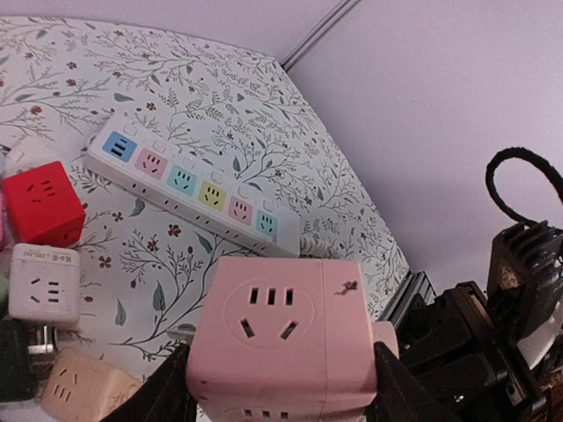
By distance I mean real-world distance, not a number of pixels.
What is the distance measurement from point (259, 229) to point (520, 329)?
0.32 meters

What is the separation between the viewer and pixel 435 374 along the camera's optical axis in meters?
0.13

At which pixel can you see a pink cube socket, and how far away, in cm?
(281, 338), 8.7 cm

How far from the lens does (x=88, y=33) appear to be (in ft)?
1.24

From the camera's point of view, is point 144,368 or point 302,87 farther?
point 302,87

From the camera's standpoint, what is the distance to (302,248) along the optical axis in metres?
0.47

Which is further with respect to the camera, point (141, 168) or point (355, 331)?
point (141, 168)

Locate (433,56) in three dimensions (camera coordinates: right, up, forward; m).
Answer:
(0.389, 0.378, 0.621)

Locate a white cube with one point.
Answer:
(44, 286)

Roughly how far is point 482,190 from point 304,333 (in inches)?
28.53

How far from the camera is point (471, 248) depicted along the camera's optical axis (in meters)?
0.65

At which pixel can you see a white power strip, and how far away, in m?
(189,180), 0.346 m

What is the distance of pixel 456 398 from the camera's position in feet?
0.40

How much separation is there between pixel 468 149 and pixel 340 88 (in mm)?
387

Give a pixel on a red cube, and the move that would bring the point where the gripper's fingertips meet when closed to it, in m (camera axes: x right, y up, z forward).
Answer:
[40,202], offset (-0.191, 0.056, 0.095)

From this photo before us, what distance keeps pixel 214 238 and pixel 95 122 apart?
216 mm

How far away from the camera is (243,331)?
0.09 meters

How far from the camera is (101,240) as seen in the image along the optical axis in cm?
26.7

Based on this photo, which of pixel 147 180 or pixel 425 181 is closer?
pixel 147 180

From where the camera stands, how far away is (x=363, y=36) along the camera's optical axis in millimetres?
717

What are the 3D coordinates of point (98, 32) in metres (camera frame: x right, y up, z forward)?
(-0.311, 0.302, 0.396)
